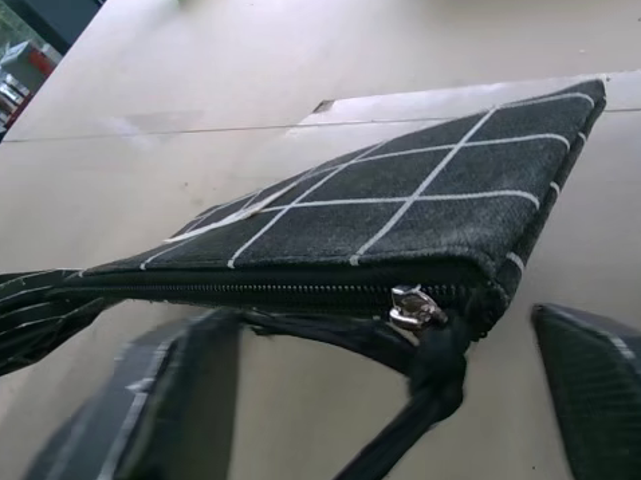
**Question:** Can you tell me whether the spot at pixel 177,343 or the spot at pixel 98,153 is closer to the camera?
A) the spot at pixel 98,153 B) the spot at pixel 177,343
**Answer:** B

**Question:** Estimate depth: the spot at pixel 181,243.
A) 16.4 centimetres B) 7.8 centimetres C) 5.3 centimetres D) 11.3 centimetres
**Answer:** A

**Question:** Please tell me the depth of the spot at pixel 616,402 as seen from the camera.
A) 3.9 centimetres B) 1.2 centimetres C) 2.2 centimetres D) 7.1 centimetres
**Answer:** D

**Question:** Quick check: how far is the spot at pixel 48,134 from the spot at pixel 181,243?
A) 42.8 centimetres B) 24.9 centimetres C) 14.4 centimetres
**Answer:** A

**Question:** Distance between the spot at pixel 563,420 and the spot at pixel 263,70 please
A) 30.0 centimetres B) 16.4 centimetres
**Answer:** A

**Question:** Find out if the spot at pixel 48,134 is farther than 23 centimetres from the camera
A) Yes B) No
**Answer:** A

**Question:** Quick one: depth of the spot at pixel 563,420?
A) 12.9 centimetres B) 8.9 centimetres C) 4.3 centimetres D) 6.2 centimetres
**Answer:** B

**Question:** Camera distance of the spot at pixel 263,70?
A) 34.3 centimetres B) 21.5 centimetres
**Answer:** A

